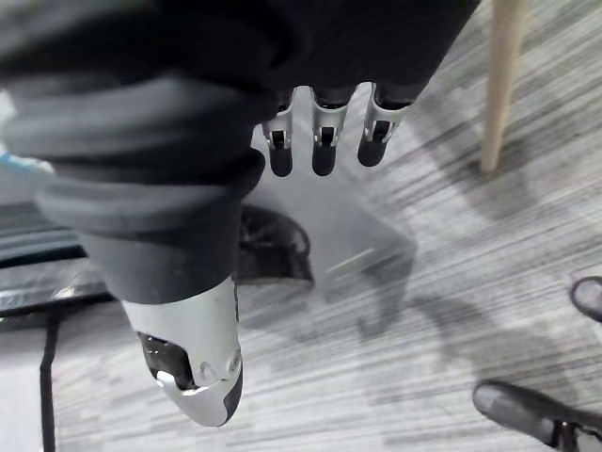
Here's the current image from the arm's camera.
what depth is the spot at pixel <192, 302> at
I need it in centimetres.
7.9 cm
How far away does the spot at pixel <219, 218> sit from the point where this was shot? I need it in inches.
2.6 in
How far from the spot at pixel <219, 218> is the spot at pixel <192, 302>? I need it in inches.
1.1 in
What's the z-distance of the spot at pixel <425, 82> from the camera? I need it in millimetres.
87 mm
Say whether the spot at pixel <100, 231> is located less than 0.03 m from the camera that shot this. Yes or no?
no
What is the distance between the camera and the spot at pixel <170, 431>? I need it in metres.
0.896 m
